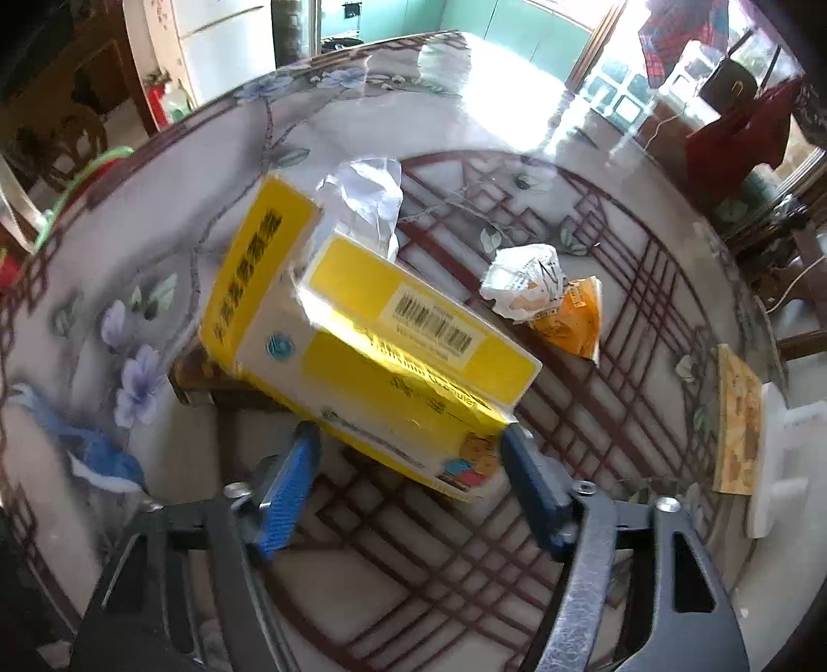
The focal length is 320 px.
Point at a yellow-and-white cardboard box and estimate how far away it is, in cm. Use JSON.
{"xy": [357, 346], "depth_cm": 10.2}
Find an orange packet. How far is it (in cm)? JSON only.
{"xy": [572, 325], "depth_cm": 15.8}
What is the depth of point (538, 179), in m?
0.23
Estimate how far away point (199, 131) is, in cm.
20.0
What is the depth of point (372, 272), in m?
0.11
